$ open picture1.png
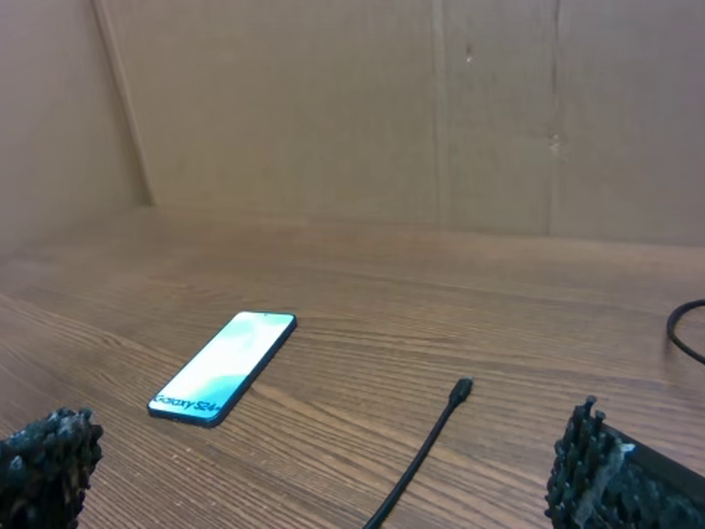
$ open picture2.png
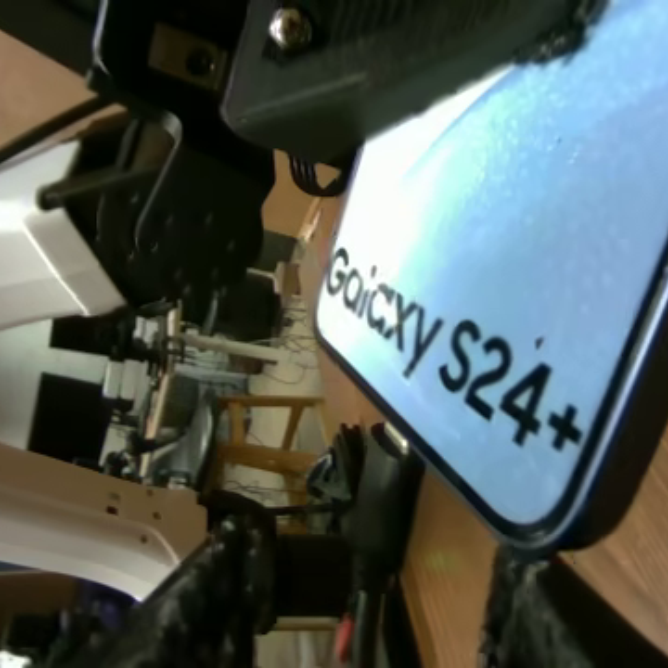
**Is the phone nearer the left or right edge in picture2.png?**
right

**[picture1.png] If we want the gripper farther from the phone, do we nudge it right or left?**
right

